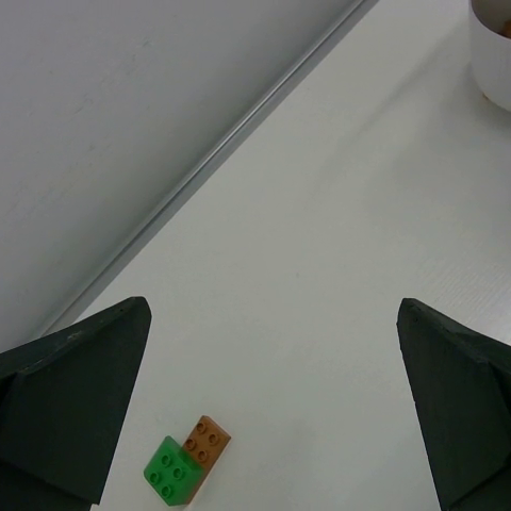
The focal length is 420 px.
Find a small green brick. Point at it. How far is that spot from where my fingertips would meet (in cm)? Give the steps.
Where the fingertips would meet: at (270, 307), depth ≈ 14.9 cm
Small green brick: at (174, 474), depth ≈ 33.0 cm
Forward = object depth - fingertip depth = 33.0 - 14.9 = 18.1 cm
Right of the fingertips ≈ -8.5 cm
Down from the fingertips ≈ 15.4 cm
Distance = sqrt(forward^2 + right^2 + down^2) = sqrt(18.1^2 + (-8.5)^2 + 15.4^2) = 25.2 cm
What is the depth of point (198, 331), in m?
0.41
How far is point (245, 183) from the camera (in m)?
0.48
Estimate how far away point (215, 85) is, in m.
0.51
